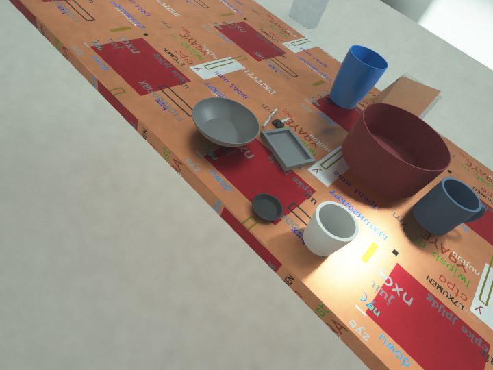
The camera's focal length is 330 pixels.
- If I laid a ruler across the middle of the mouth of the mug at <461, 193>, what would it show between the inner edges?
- 65 millimetres
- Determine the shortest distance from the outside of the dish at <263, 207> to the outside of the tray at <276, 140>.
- 73 millimetres
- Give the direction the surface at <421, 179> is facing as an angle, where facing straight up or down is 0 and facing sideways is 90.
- 89°
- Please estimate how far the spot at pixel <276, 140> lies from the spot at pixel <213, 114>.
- 127 millimetres
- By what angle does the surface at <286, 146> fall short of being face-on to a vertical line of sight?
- 0°
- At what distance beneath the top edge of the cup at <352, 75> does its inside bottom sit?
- 110 millimetres
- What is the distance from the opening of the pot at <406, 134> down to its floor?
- 73 millimetres
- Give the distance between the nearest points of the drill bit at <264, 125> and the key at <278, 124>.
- 4 millimetres
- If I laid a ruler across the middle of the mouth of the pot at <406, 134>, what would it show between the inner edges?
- 178 millimetres
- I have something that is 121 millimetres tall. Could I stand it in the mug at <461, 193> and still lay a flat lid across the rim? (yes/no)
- no
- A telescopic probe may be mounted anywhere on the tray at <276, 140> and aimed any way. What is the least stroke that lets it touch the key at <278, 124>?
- 8 millimetres
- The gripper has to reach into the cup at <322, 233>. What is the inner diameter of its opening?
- 56 millimetres
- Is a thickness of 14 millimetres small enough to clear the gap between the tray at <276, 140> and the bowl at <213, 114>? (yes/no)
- yes
